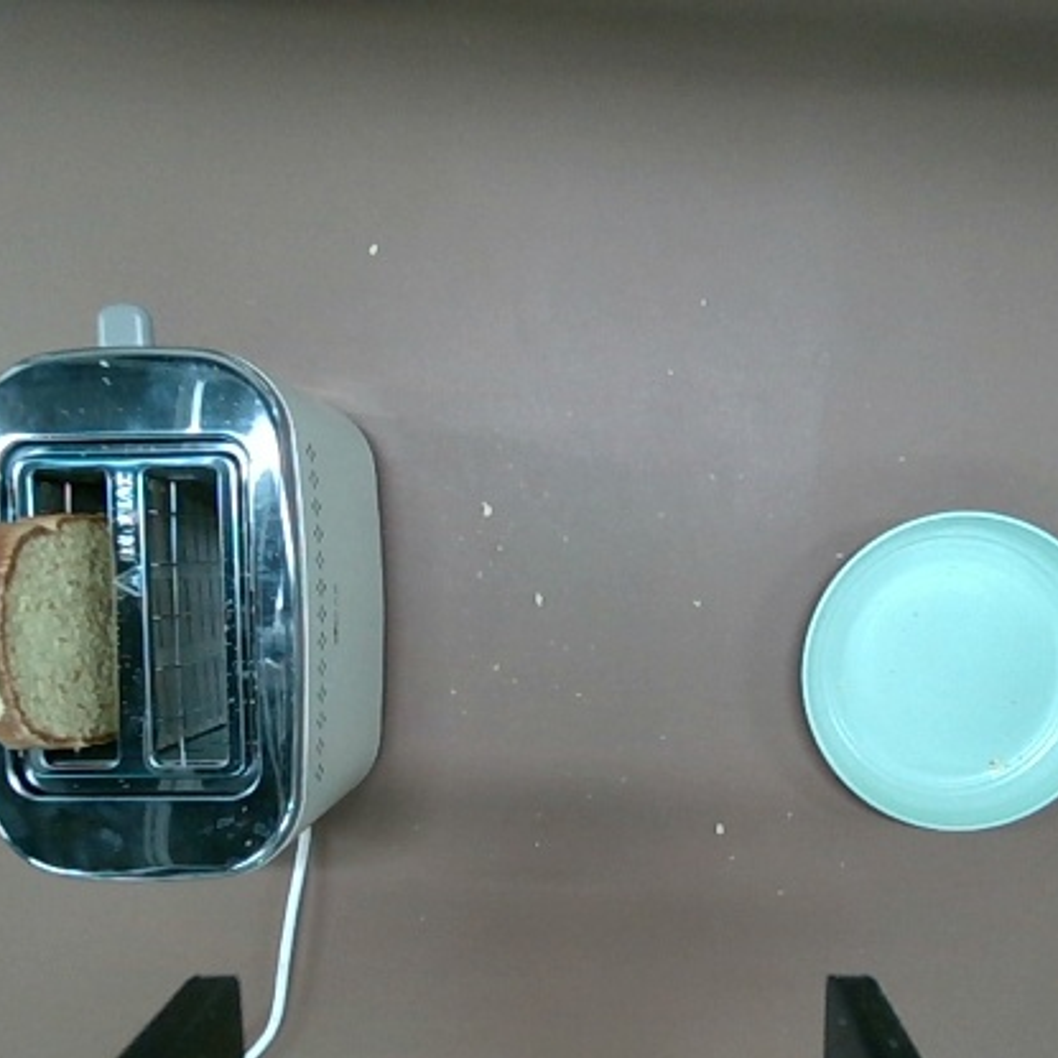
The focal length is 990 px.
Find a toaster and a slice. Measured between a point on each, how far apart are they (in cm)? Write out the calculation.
Toaster: at (230, 483), depth ≈ 44.7 cm
Slice: at (39, 585), depth ≈ 42.5 cm
Gap across the image ≈ 8.9 cm
Depth gap = 44.7 − 42.5 = 2.2 cm
Total distance = √(gap across the image² + depth gap²) = √(8.9² + 2.2²) = 9.2 cm
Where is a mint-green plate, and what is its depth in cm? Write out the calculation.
Position in the image: (962, 661)
Edges: (962, 513), (962, 829)
Size in pixels = 829 − 513 = 316 px
Physical size ≈ 19.9 cm
Depth = focal length × physical size ÷ size in pixels = 990 × 19.9 ÷ 316 = 62.3 cm
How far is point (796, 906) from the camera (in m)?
0.64
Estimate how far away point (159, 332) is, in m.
0.62
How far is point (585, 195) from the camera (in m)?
0.61
